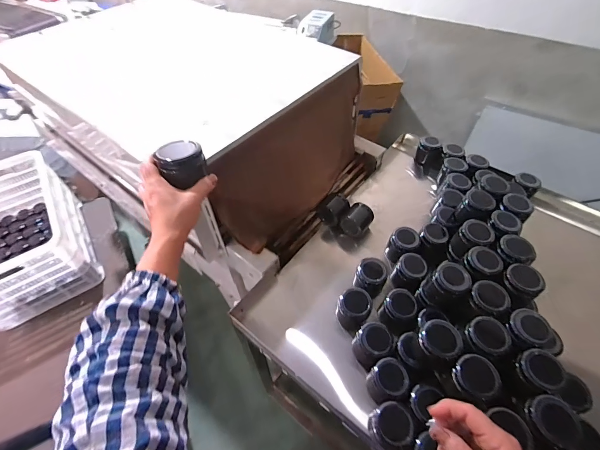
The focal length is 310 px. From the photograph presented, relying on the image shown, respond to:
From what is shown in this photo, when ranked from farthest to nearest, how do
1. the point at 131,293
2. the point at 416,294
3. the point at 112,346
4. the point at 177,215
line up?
the point at 416,294, the point at 177,215, the point at 131,293, the point at 112,346

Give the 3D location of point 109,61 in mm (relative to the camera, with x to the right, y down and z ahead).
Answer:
(-585, -506, 949)

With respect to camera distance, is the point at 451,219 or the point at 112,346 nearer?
the point at 112,346

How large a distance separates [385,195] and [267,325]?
0.578m

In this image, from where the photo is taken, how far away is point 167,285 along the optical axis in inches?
13.57

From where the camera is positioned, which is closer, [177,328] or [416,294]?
[177,328]

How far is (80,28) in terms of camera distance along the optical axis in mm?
1027

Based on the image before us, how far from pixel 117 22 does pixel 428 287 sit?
1.269 meters

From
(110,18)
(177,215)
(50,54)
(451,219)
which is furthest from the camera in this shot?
(110,18)

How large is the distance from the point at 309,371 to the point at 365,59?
185.0cm

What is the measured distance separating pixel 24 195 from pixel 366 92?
2018mm

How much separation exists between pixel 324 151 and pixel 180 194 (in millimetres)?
506

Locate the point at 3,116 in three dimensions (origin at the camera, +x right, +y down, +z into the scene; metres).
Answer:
(-1.566, -0.572, 1.630)

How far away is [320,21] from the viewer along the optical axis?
4.693ft

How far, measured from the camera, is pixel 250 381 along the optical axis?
50.74 inches

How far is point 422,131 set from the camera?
7.028 feet

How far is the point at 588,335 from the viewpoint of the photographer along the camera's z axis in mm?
693

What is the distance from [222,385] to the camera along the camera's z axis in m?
1.286

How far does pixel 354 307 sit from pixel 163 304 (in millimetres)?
387

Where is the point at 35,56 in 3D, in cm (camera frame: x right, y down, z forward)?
(-78.7, -50.4, 91.8)

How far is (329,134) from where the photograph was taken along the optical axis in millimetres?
840

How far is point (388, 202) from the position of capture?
0.909 metres
